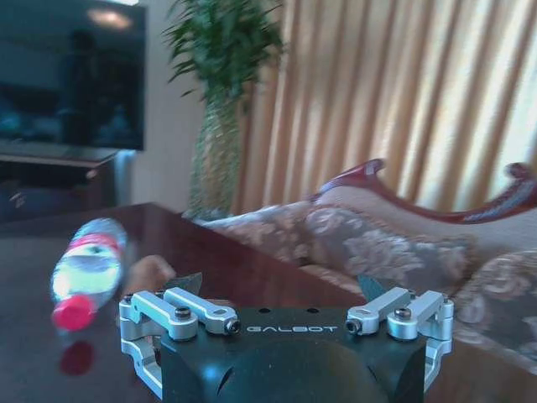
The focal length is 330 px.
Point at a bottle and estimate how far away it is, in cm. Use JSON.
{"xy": [84, 272], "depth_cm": 37.8}
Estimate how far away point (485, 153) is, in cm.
176.9
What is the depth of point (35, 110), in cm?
203.7
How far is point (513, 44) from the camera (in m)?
1.63
